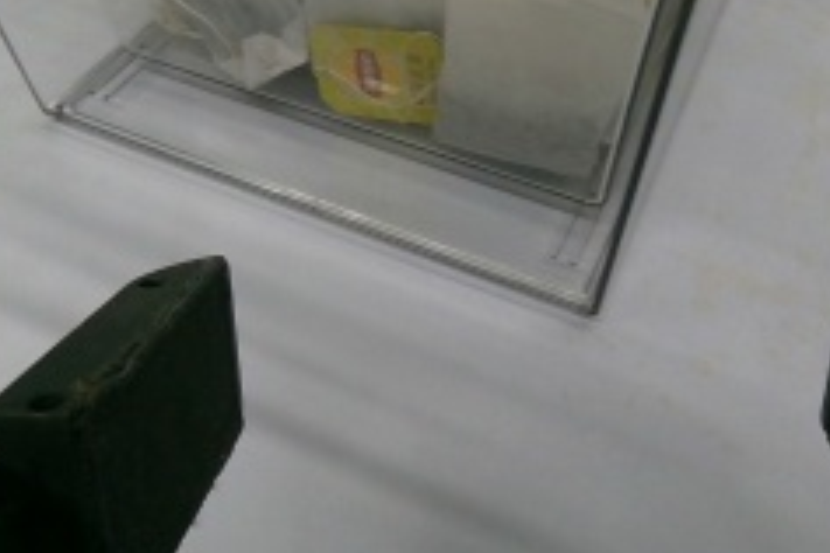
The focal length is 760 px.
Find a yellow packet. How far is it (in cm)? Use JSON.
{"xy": [379, 64], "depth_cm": 17.6}
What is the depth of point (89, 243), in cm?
18.0
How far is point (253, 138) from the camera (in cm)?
20.0
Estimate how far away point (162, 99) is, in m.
0.207
